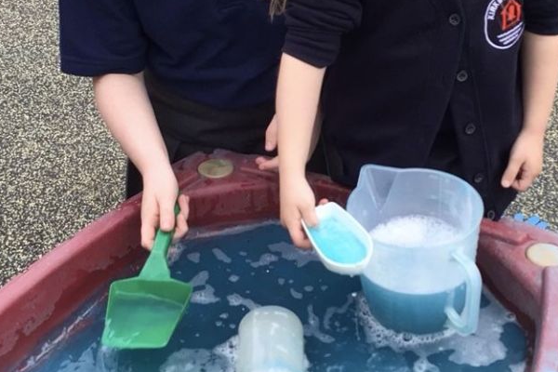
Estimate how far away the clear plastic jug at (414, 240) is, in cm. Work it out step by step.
Edge pixels: (415, 168), (414, 335)
Physical span ~ 20.1 cm
Apparent span = sqrt((415 - 414)**2 + (335 - 168)**2) = 167 px
Focal length ~ 940 px
Depth = focal length * physical span / apparent span = 940 * 20.1 / 167 = 113.1 cm
